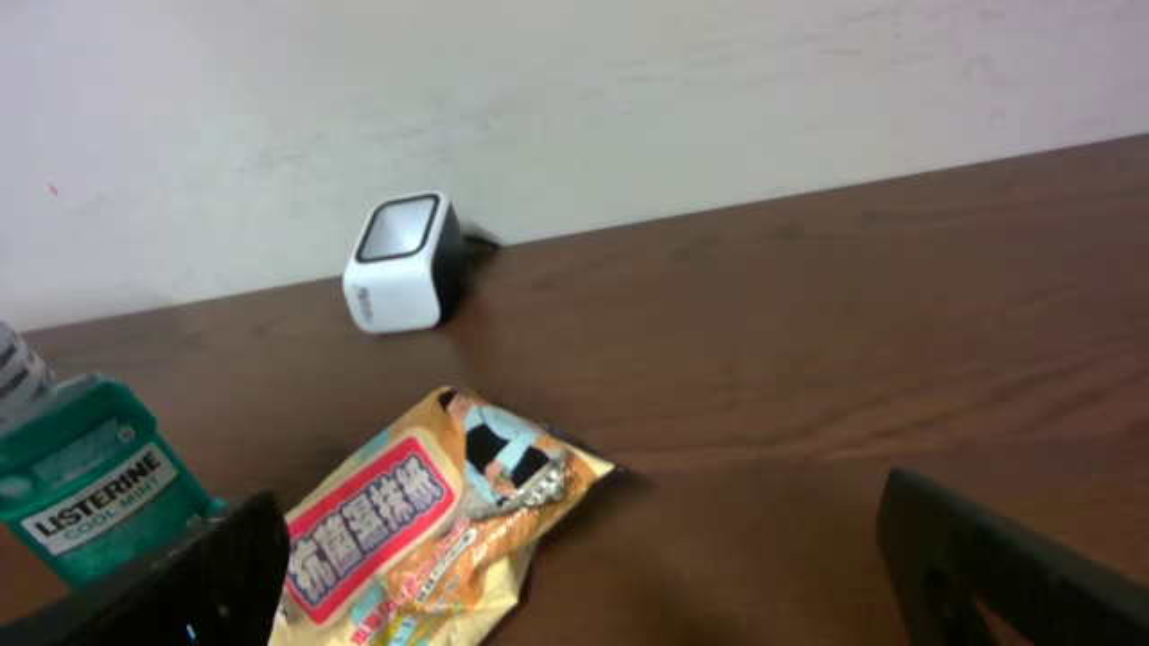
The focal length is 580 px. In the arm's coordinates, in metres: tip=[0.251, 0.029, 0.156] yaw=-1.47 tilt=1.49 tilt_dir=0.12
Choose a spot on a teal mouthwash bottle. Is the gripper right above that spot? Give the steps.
Teal mouthwash bottle: pixel (90, 494)
Spot straight below the gripper: below the picture
Error right in the picture ~ -0.240 m
Error up in the picture ~ 0.123 m
Picture right, in the arm's axes = (cos(yaw), sin(yaw)) = (cos(-1.47), sin(-1.47)) = (0.101, -0.995)
Picture up, in the arm's axes = (-sin(yaw), cos(yaw)) = (0.995, 0.101)
Move = error right * picture right + error up * picture up = -0.240 * (0.101, -0.995) + 0.123 * (0.995, 0.101) = (0.098, 0.251) m
Target = tip + move = (0.251, 0.029) + (0.098, 0.251) = (0.349, 0.280) m
Length of the move = sqrt(0.098**2 + 0.251**2) = 0.269 m
Lined up (within 0.02 m)? 0.269 >= 0.02, so no
